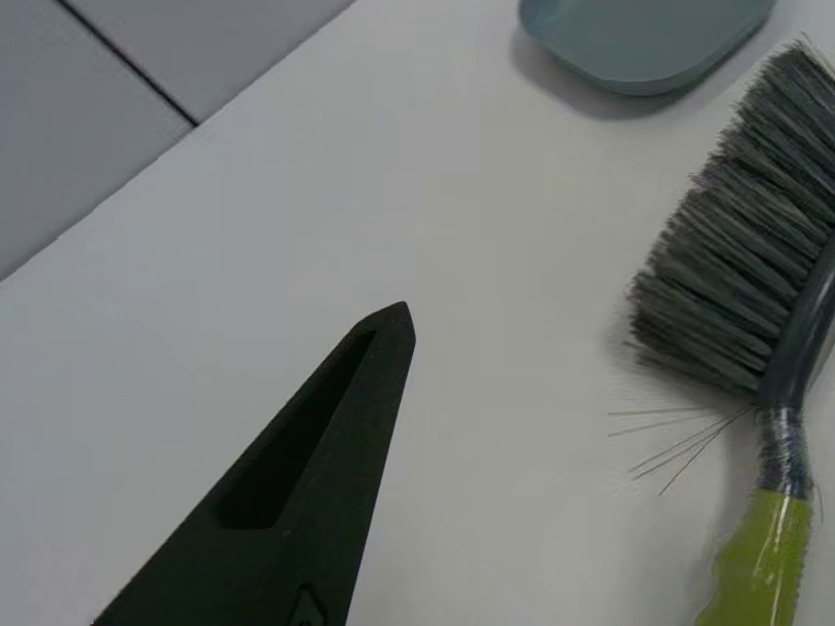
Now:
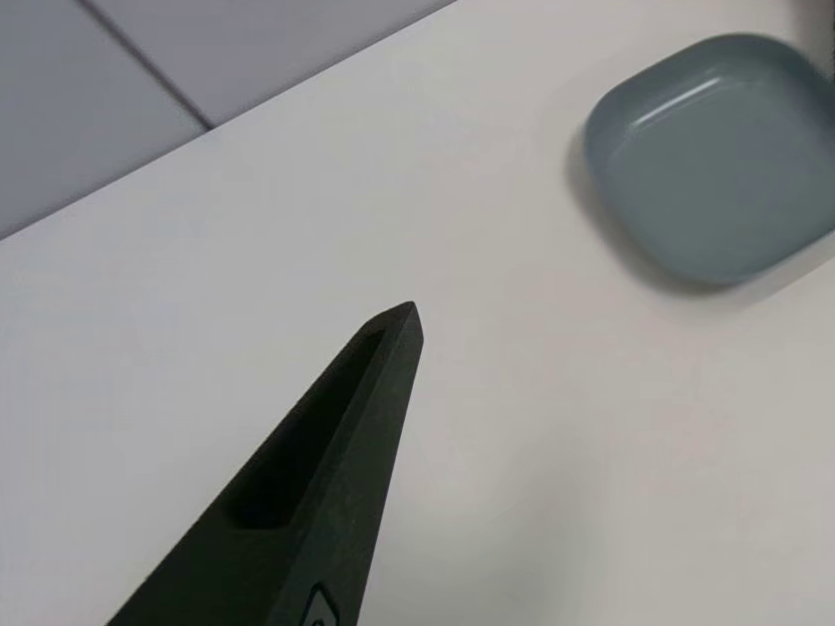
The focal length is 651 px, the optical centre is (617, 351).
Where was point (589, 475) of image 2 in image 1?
[587, 279]
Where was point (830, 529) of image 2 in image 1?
hidden
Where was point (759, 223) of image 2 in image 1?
[696, 33]
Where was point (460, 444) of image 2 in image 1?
[461, 292]
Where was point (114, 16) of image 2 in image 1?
[89, 17]
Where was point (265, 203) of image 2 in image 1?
[253, 166]
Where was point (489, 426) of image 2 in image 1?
[485, 269]
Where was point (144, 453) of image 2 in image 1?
[177, 390]
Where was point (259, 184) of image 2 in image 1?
[246, 154]
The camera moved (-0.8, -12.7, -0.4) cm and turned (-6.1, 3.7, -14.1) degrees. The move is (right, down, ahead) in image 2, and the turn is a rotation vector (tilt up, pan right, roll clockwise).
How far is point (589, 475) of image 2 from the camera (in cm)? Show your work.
Match in image 1: (587, 279)
Lens distortion: small
Without the rotation = (587, 279) rotated by (6.1, -3.7, 14.1) degrees = (572, 197)
Shift in y = 197 − 475 = -278 px
Pixels from centre = 197 − 351 = -154 px
Depth = (focal length × move down − pixels from centre × move ahead) / shift = (651 × (-12.7) − (-154) × (-0.4)) / (-278) = (-8267.7 − 61.6) / (-278) = -8329.3 / (-278) = 30.0 cm
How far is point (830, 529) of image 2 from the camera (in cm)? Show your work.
Match in image 1: hidden, so can't triangulate
Depth by eye ≈ 27.9 cm
